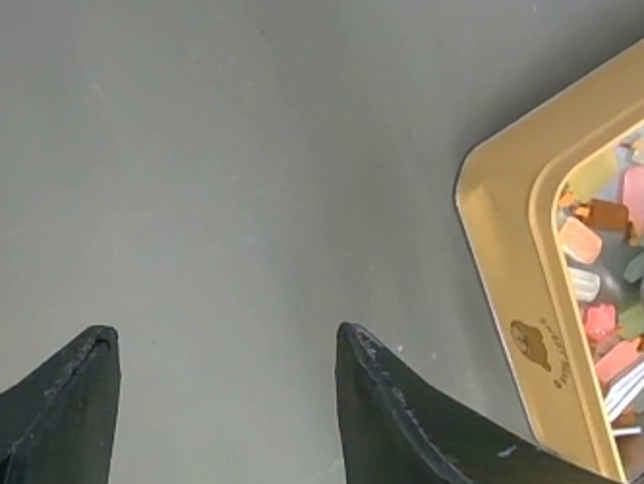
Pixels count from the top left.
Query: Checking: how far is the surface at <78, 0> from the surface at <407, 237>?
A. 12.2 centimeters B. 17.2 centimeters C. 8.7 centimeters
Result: B. 17.2 centimeters
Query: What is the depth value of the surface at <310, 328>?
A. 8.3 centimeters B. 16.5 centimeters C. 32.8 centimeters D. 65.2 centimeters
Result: C. 32.8 centimeters
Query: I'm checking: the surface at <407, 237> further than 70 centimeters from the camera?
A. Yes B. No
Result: B. No
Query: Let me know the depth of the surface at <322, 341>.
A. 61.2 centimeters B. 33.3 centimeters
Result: B. 33.3 centimeters
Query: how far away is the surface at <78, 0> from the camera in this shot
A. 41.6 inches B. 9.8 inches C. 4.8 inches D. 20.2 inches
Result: B. 9.8 inches
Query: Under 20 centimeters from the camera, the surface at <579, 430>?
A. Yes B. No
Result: B. No
